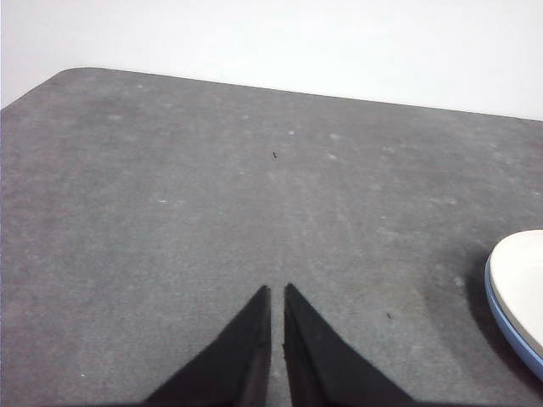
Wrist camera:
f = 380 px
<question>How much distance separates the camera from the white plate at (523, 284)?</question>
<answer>About 305 mm</answer>
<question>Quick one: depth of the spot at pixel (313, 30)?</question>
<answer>About 661 mm</answer>
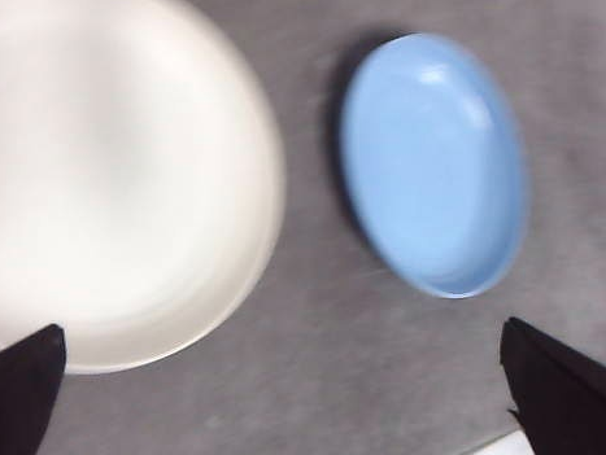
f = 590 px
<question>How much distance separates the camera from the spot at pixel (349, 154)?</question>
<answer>About 393 mm</answer>
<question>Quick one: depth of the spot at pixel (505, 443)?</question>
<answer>About 495 mm</answer>
